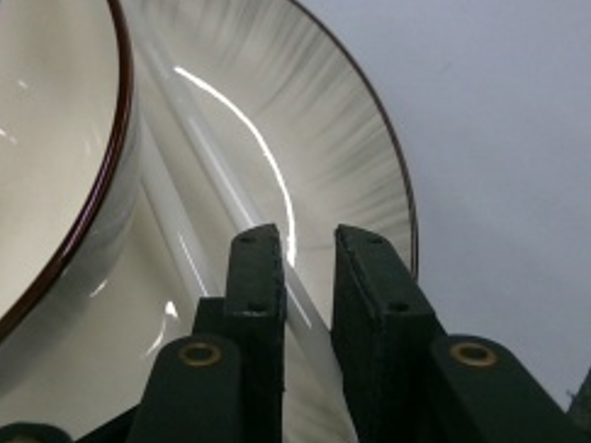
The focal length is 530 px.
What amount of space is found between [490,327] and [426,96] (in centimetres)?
7.8

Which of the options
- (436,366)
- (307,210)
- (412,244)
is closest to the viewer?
(436,366)

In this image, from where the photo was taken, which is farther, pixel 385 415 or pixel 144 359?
pixel 144 359

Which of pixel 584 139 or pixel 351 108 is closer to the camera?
pixel 351 108

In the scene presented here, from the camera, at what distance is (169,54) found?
0.527 ft

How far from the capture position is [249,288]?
0.08m

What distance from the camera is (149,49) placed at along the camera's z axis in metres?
0.16

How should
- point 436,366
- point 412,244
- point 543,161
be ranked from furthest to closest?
point 543,161
point 412,244
point 436,366

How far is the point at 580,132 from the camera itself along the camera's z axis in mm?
184

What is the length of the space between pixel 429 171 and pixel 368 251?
0.09m

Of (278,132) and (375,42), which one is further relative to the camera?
(375,42)

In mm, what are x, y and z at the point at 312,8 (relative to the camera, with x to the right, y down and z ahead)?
(6, -74, 188)

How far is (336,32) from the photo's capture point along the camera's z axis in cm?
18.5

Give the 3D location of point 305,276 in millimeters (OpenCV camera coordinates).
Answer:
(2, 14, 139)

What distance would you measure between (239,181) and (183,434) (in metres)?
0.10

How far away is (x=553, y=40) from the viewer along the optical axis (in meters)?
0.20

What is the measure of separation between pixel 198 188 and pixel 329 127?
41 millimetres

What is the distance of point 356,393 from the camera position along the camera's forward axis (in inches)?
3.09

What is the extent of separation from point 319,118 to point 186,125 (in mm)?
38

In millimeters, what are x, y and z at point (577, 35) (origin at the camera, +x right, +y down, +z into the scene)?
(103, -68, 201)

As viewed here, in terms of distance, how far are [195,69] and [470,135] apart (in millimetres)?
90

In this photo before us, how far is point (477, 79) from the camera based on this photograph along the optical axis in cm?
18.6

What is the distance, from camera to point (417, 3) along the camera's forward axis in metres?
0.20
